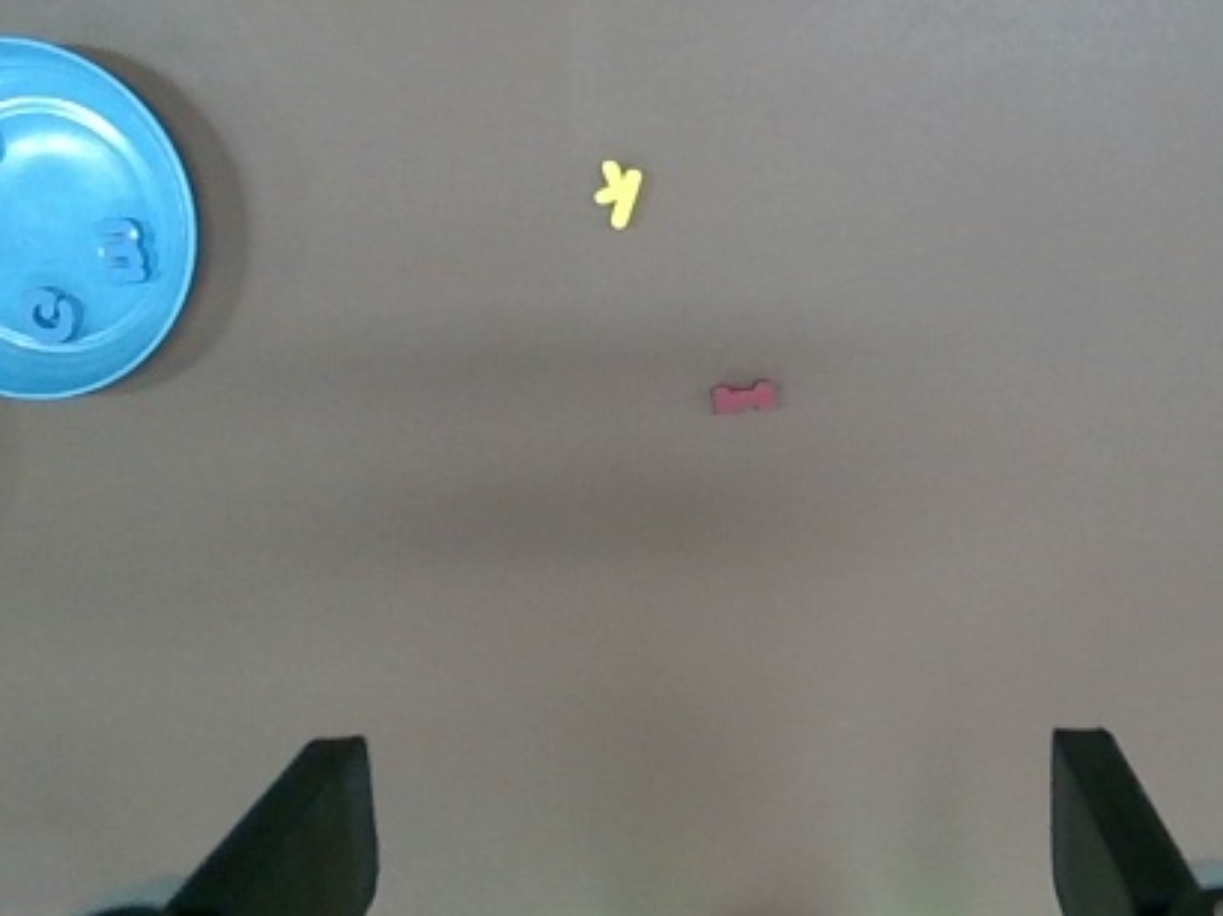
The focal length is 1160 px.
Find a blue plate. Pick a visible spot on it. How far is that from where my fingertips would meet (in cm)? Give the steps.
Where the fingertips would meet: at (711, 753), depth ~ 16.4 cm
Blue plate: at (7, 117), depth ~ 63.7 cm
Forward = object depth - fingertip depth = 63.7 - 16.4 = 47.3 cm
Right of the fingertips ~ -42.4 cm
Down from the fingertips ~ -18.0 cm
Straight-line distance = sqrt(forward**2 + right**2 + down**2) = sqrt(47.3**2 + (-42.4)**2 + (-18.0)**2) = 66.0 cm
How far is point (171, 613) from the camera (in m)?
0.693
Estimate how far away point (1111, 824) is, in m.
0.122
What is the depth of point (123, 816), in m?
0.718
